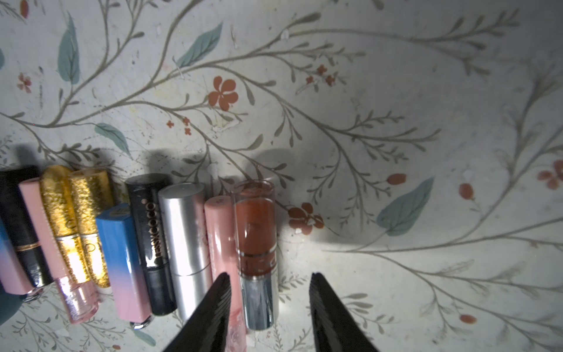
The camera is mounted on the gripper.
Along the line the hand is pointing, how far ahead of the fingertips does the pink gloss tube @ (x=220, y=211) lie, in cm? Answer: 2.0 cm
side-to-side offset of the pink gloss tube @ (x=220, y=211) from fingertips
Answer in cm. Answer: 2.8 cm to the left
To point directly at the pink gloss tube @ (x=220, y=211), which way does the arm need to shift in the wrist camera view, upward or downward? Answer: up
